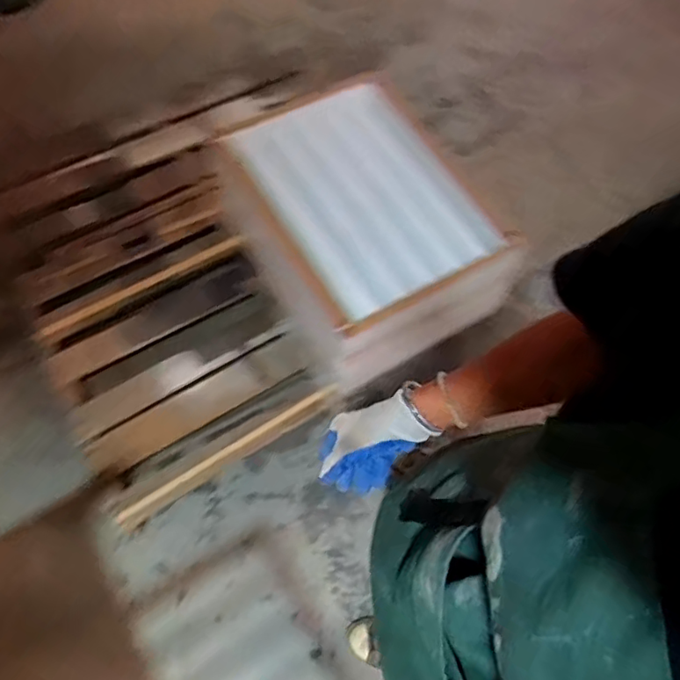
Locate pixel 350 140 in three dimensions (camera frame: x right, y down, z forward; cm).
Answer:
(2.6, -46.4, 135.7)

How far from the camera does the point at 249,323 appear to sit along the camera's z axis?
62.42 inches

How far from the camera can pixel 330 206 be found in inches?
51.43

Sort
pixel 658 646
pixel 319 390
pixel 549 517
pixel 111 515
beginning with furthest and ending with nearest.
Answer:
pixel 319 390 > pixel 111 515 > pixel 549 517 > pixel 658 646

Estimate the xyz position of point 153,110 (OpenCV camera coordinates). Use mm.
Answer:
(-677, -834, 2118)

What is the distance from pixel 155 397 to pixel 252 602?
57.0cm

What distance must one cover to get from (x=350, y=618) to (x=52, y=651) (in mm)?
725

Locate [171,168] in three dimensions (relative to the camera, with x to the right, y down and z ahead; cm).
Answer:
(-47.1, -48.1, 163.4)

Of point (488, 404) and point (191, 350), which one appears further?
point (191, 350)

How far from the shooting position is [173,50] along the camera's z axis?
2060 millimetres

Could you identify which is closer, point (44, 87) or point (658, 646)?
point (658, 646)

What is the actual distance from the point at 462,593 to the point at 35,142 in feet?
6.914

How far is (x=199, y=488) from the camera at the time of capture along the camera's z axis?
1.442m

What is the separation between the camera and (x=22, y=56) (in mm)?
1880

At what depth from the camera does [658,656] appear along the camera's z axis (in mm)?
238

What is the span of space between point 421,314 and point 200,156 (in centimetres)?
75.6

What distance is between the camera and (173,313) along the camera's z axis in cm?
162.9

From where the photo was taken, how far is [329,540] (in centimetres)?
143.1

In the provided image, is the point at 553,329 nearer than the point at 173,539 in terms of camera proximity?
Yes

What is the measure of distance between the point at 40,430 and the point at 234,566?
2.382ft

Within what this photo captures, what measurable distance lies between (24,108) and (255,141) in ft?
3.572

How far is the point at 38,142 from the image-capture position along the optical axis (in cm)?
201.5

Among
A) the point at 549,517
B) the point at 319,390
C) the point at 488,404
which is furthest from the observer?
the point at 319,390
